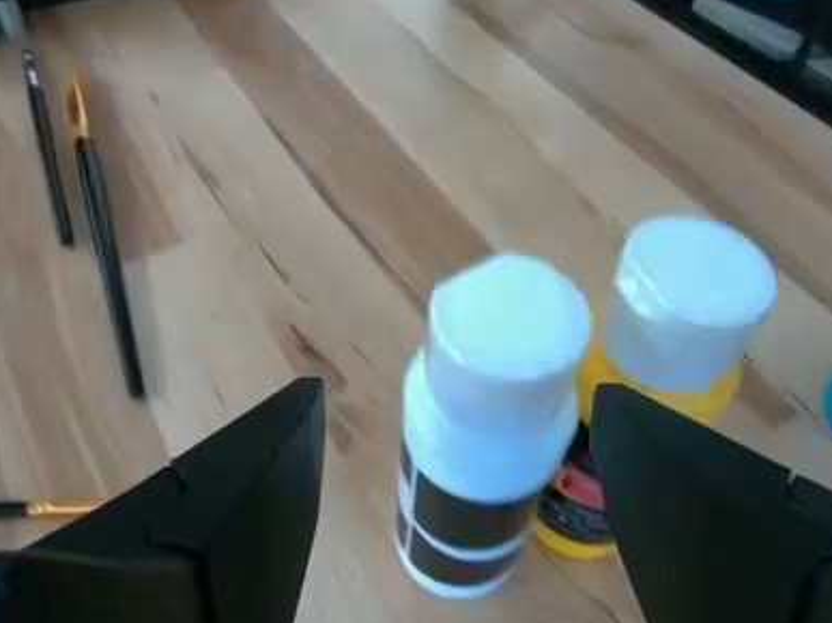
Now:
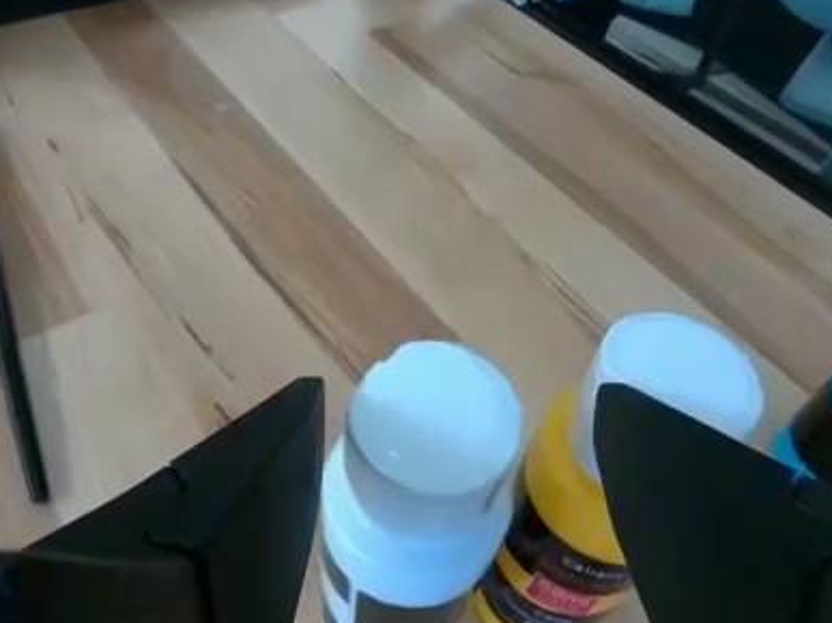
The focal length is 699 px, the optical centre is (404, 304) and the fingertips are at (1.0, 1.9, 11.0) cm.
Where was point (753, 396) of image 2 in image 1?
[761, 294]
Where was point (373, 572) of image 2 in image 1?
[443, 461]
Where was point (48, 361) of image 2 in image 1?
[146, 282]
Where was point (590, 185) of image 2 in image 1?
[658, 143]
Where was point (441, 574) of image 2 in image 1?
[509, 469]
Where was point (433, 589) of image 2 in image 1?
[500, 485]
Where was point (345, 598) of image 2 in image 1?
[409, 483]
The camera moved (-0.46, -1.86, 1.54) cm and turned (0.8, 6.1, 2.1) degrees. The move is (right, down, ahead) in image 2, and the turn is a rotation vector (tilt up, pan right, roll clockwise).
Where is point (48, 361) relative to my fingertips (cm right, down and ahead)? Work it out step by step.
Match in image 1: (146, 282)
Lens distortion: small
Corrected for the turn = (146, 282) rotated by (-0.8, -6.1, -2.1) degrees = (57, 302)
Parallax in y = 302 - 361 = -59 px
Pixels from centre = 302 - 304 = -2 px
Depth = (focal length * move down - pixels from centre * move ahead) / parallax = (699 * (-1.86) - (-2) * 1.54) / (-59) = (-1300.14 - (-3.08)) / (-59) = -1297.06 / (-59) = 22.0 cm
Right of the camera = (x - centre x) * depth / focal length = (48 - 404) * 22.0 / 699 = -11.2 cm
Down from the camera = (y - centre y) * depth / focal length = (361 - 304) * 22.0 / 699 = 1.8 cm
Offset = (right, down, depth) - fingertips = (-11.2, 1.8, 22.0) - (1.0, 1.9, 11.0) = (-12.2, -0.1, 11.0) cm
Between the fingers? no
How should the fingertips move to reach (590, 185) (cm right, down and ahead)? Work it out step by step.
Match in image 1: (658, 143)
Lens distortion: small
Corrected for the turn = (658, 143) rotated by (-0.8, -6.1, -2.1) degrees = (570, 151)
Parallax in y = 151 - 185 = -34 px
Pixels from centre = 151 - 304 = -153 px
Depth = (focal length * move down - pixels from centre * move ahead) / parallax = (699 * (-1.86) - (-153) * 1.54) / (-34) = (-1300.14 - (-235.62)) / (-34) = -1064.52 / (-34) = 31.3 cm
Right of the camera = (x - centre x) * depth / focal length = (590 - 404) * 31.3 / 699 = 8.3 cm
Down from the camera = (y - centre y) * depth / focal length = (185 - 304) * 31.3 / 699 = -5.3 cm
Offset = (right, down, depth) - fingertips = (8.3, -5.3, 31.3) - (1.0, 1.9, 11.0) = (7.3, -7.2, 20.3) cm
Between the fingers? no
